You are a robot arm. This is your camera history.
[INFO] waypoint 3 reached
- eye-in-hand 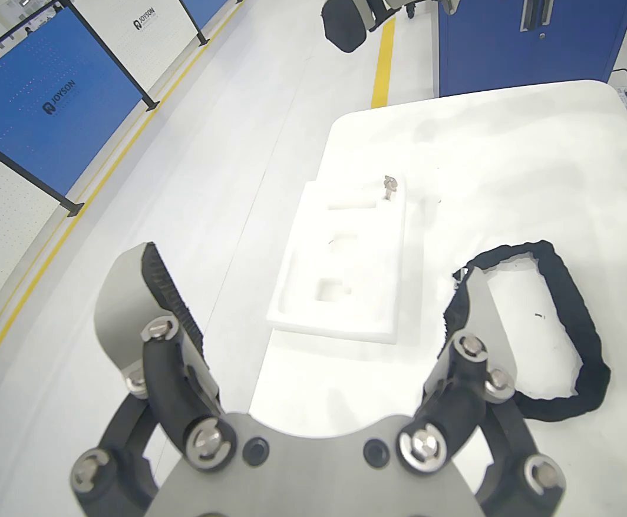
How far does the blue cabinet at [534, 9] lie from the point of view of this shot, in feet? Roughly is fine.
3
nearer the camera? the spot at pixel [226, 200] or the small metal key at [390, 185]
small metal key at [390, 185]
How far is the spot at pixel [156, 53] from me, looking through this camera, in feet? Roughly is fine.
10
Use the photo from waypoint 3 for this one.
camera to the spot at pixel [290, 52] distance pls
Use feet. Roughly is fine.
8
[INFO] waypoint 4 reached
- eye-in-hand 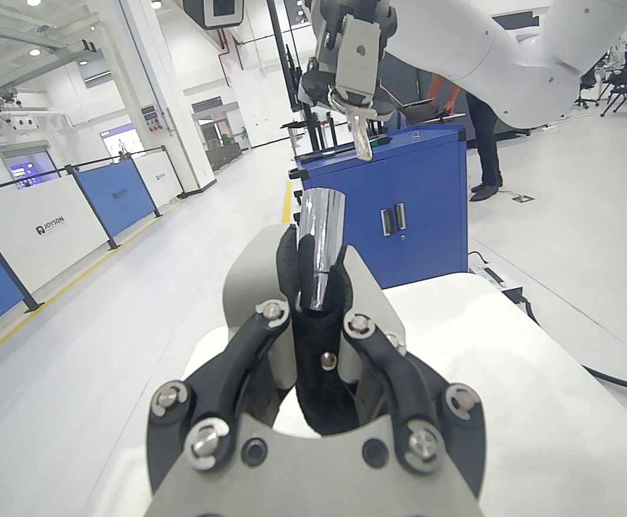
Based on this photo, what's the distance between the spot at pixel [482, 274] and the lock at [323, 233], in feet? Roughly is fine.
5
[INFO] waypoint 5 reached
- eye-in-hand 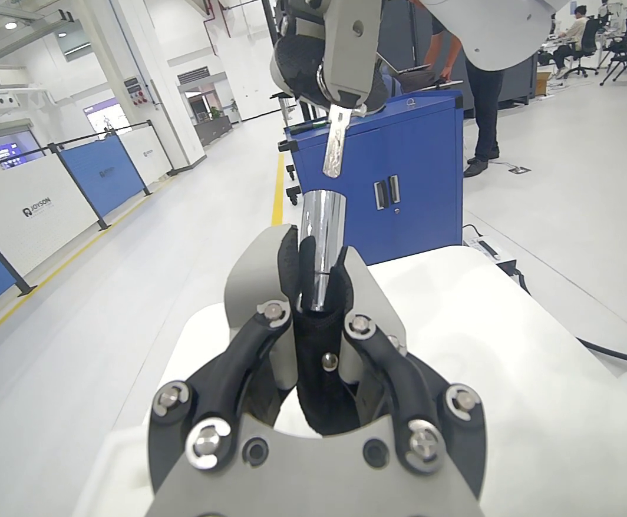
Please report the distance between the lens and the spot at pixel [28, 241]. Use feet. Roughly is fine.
9
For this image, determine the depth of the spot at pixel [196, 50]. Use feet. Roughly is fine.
19
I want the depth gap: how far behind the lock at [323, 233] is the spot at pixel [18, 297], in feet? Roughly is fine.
8
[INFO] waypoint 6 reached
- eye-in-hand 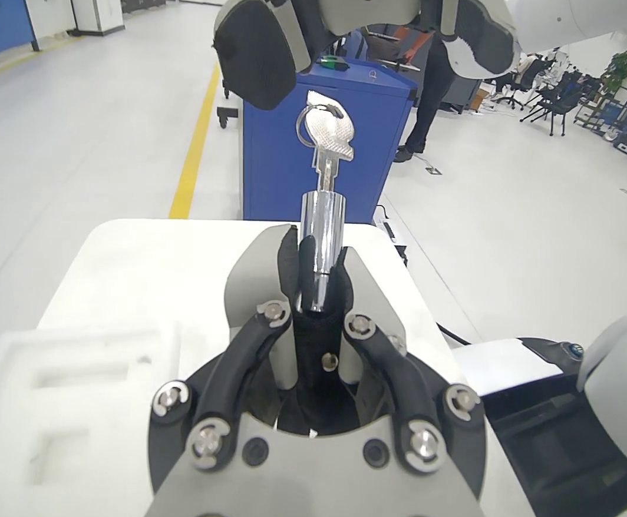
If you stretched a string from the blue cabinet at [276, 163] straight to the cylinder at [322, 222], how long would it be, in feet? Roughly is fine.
3
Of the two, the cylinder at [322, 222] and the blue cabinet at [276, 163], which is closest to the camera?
cylinder
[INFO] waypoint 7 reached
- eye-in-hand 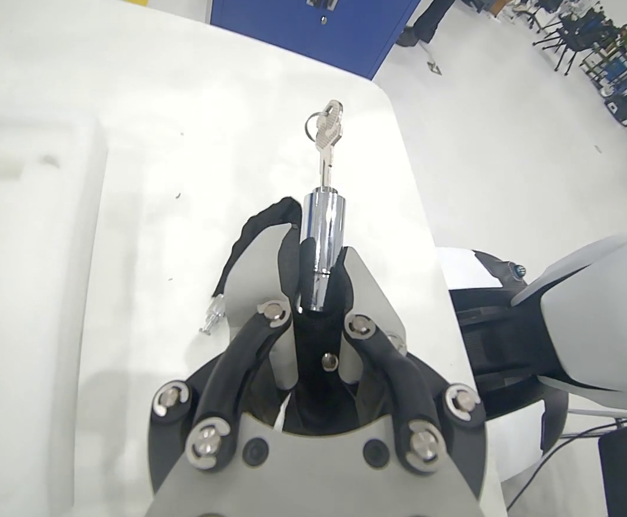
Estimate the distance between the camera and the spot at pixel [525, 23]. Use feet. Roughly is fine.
15
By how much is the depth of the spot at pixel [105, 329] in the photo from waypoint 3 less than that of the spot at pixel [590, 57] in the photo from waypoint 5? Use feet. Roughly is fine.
15
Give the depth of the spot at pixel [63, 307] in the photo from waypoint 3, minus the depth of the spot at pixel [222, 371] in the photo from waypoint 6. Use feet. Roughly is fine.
5
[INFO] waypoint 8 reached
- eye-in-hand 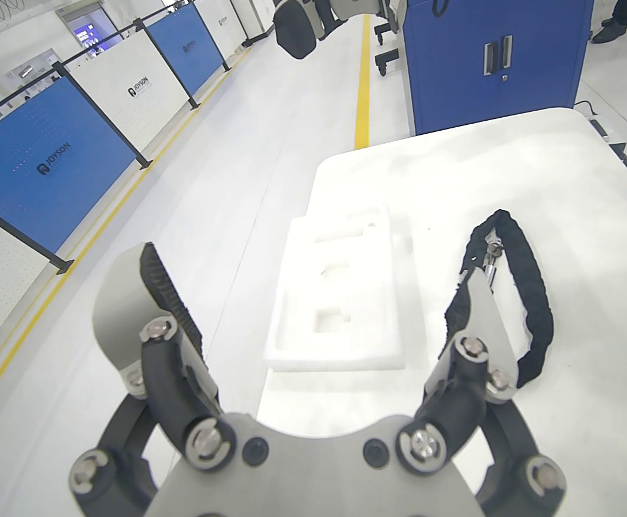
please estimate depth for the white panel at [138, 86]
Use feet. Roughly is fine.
10
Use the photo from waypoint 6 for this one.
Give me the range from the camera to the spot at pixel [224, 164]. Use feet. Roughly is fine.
7
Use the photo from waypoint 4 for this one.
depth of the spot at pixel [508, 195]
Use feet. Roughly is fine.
8
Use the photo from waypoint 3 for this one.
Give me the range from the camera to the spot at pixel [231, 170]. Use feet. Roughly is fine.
6
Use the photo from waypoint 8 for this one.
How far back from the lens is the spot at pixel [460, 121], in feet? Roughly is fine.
4
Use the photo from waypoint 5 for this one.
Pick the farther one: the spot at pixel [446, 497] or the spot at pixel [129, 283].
spot at pixel [129, 283]
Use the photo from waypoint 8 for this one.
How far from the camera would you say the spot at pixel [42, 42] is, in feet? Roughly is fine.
12
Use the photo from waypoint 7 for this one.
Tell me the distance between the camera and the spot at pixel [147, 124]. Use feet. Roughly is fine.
1
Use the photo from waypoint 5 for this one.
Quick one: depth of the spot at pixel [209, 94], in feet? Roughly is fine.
21
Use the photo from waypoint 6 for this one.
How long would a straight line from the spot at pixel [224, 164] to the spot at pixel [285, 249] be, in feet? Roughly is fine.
7
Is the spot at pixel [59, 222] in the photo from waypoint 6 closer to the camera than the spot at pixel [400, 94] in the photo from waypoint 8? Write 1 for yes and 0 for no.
1
